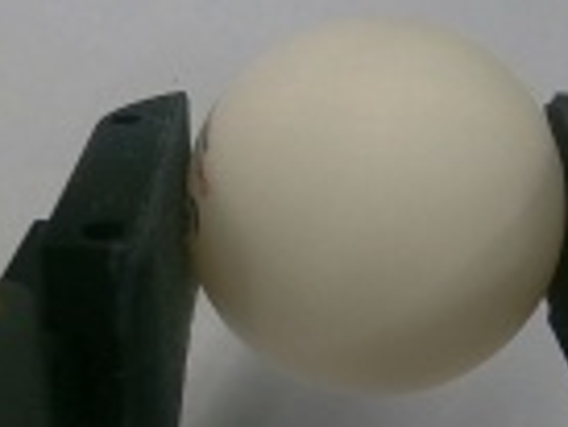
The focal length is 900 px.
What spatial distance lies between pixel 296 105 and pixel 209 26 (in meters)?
0.08

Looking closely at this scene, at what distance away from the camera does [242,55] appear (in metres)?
0.17

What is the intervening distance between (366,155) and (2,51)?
91 mm

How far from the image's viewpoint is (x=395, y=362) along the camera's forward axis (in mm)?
102

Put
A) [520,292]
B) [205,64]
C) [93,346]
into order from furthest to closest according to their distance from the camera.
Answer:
[205,64], [520,292], [93,346]

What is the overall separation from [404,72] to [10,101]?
0.08 metres

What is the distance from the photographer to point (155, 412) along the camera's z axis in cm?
8.7

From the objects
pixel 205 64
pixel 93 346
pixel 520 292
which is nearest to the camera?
pixel 93 346

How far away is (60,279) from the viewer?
0.08 meters

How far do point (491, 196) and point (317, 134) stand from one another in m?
0.02

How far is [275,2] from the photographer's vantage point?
17.9cm

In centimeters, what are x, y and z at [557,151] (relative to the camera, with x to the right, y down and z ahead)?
(3.3, -0.7, 10.8)

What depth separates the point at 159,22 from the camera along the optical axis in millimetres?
172

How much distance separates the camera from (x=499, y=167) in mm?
100

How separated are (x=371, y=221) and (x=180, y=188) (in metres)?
0.02

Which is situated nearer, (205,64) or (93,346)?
(93,346)

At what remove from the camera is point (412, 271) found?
97 mm

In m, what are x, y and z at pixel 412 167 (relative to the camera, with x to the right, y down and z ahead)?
(0.014, -0.005, 0.098)

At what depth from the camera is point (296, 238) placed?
0.325ft

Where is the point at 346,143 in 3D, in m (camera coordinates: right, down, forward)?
(0.007, -0.008, 0.099)

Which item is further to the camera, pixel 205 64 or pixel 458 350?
pixel 205 64
